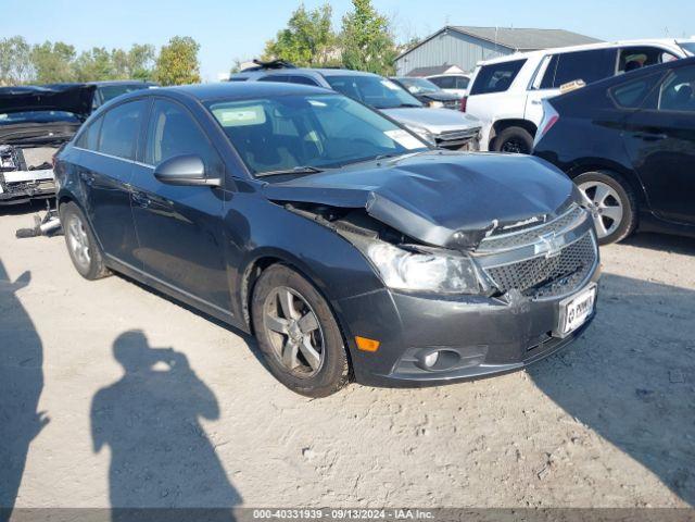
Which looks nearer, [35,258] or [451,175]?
[451,175]

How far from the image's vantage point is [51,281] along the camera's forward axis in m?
5.68

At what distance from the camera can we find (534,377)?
11.1 ft

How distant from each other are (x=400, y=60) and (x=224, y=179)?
4921cm

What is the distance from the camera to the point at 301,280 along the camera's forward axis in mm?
3061

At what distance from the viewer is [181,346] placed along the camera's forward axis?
13.4 feet

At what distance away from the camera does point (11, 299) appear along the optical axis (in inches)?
207

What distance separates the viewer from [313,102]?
425 centimetres

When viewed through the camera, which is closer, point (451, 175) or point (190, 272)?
point (451, 175)

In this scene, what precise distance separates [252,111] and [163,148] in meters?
0.70

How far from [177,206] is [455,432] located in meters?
2.17

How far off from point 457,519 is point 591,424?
3.10 feet

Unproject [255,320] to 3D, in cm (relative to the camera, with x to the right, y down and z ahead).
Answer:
(-53, 34, 346)

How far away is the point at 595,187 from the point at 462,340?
343 centimetres

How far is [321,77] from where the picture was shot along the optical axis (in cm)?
923

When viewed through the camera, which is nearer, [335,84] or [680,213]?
[680,213]

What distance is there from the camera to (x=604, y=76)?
8.37m

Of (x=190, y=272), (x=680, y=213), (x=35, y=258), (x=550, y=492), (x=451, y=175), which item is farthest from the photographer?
(x=35, y=258)

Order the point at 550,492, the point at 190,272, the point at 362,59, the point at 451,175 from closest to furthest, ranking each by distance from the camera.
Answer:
the point at 550,492
the point at 451,175
the point at 190,272
the point at 362,59

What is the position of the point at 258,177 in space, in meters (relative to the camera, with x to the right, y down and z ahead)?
(-0.50, -0.47, 3.42)

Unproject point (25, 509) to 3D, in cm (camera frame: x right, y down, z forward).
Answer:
(-141, 108, 263)

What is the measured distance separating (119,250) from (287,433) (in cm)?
242

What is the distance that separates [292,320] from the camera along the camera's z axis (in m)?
3.25
